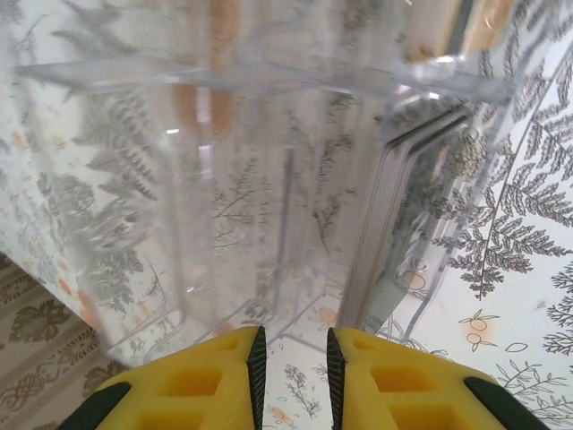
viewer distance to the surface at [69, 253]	0.36 meters
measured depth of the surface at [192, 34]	0.16 meters
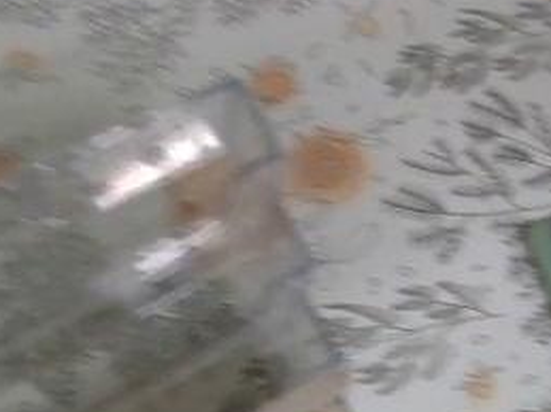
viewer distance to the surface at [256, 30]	0.32 meters
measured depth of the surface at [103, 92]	0.30 meters
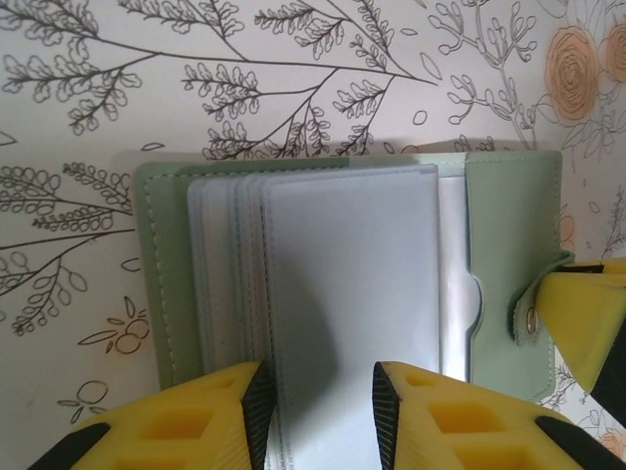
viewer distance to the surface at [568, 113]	0.16 meters
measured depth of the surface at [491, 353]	0.15 meters
